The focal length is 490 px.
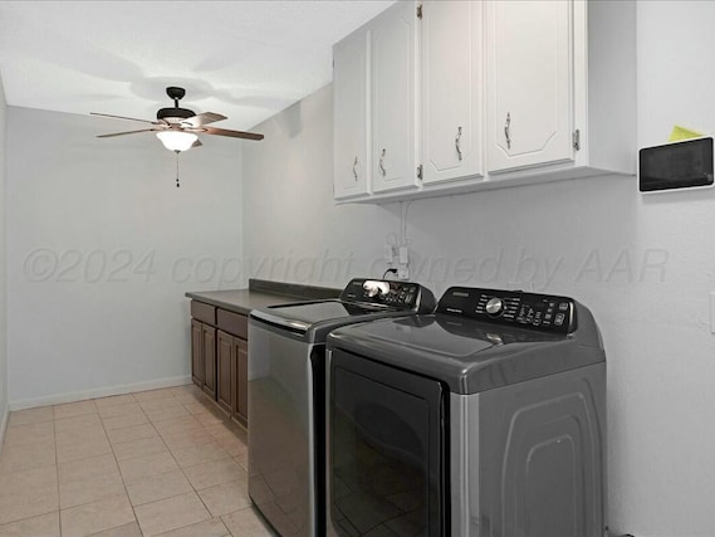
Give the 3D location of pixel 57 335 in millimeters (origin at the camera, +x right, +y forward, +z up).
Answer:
(-2527, 4065, -560)

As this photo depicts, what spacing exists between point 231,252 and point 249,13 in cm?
281

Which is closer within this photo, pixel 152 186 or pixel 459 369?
pixel 459 369

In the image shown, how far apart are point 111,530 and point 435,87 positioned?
245 centimetres

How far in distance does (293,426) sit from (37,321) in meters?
3.09

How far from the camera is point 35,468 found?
9.41 ft

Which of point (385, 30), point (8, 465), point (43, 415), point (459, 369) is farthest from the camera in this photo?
point (43, 415)

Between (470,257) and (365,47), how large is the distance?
1180mm

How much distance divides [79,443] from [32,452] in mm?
271

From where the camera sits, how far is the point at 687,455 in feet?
5.32

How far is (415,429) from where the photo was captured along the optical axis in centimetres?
146

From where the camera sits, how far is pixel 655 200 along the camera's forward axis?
66.1 inches

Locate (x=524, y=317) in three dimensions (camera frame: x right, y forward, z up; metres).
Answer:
(0.61, 1.83, -0.18)

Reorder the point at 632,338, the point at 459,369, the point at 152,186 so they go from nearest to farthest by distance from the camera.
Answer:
the point at 459,369
the point at 632,338
the point at 152,186

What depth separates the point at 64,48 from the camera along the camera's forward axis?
9.26 feet

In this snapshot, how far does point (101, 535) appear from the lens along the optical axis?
2202 millimetres

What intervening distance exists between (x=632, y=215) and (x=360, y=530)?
1.46 m

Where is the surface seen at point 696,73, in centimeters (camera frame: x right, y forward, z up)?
(106, 157, 61)

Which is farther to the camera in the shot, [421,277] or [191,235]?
[191,235]

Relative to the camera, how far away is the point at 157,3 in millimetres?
2346

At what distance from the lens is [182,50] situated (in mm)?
2862

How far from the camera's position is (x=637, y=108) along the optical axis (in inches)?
67.2

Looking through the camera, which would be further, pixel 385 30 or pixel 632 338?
pixel 385 30
